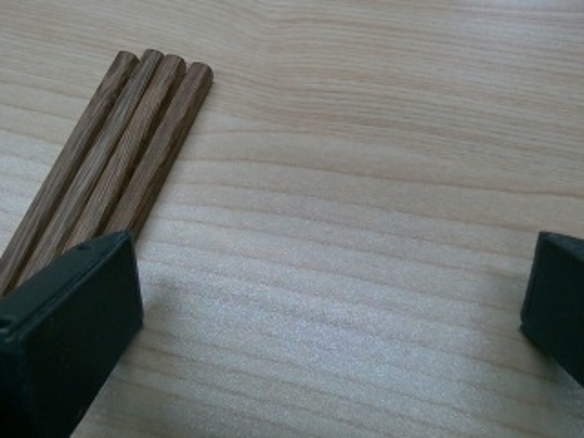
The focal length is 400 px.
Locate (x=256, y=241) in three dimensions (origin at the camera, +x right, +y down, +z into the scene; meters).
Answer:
(-0.009, 0.006, 0.106)

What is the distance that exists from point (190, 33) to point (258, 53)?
0.027 metres

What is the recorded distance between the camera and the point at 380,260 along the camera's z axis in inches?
4.06

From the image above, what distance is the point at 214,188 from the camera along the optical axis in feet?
0.371

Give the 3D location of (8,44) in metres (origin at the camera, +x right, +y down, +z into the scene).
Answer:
(-0.102, -0.062, 0.141)

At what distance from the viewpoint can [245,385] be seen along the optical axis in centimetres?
9.0

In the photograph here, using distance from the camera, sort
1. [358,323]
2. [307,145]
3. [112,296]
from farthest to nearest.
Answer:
[307,145]
[358,323]
[112,296]

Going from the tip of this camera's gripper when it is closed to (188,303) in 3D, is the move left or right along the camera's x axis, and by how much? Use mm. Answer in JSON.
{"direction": "left", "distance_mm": 35}

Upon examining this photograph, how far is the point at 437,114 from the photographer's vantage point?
12.4cm

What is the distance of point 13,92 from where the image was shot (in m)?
0.131

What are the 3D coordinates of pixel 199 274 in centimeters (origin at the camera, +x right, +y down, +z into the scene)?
(-2.4, 1.4, 10.2)

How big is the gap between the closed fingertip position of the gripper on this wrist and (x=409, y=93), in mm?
57

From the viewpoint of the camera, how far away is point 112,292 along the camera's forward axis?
7.1cm

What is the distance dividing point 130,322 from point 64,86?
0.095 meters

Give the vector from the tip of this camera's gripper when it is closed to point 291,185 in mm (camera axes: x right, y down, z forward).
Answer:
(-10, -16, 1)

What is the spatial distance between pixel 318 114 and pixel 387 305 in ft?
0.206

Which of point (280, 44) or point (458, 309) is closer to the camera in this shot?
point (458, 309)

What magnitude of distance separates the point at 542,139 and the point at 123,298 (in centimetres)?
12.3

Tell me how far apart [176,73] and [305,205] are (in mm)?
60

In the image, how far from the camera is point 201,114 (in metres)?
0.125

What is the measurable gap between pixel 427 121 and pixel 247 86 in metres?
0.059

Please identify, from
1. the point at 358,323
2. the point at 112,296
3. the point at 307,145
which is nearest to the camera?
the point at 112,296

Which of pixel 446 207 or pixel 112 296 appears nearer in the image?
pixel 112 296

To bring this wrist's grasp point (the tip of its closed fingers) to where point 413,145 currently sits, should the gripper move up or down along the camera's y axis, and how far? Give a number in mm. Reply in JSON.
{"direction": "up", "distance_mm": 29}

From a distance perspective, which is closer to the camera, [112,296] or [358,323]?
[112,296]

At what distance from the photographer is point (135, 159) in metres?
0.111

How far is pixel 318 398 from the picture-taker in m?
0.089
